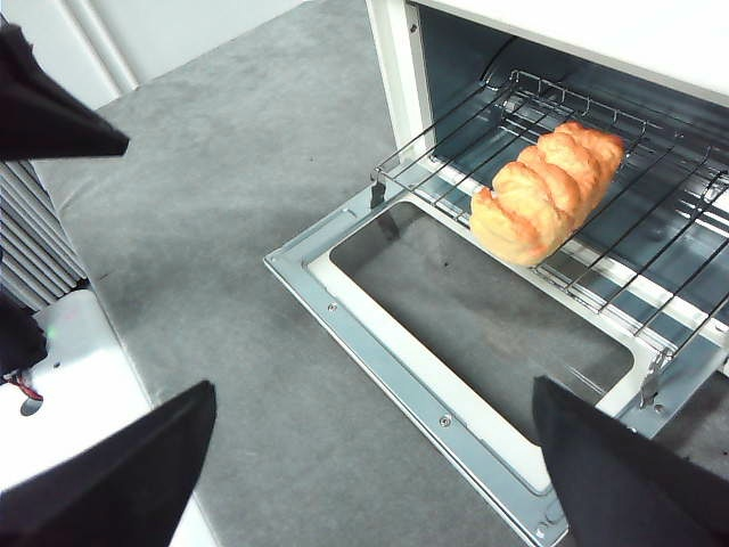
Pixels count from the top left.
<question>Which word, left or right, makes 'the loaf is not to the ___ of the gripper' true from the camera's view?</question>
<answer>left</answer>
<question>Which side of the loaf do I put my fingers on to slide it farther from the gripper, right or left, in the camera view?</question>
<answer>left</answer>
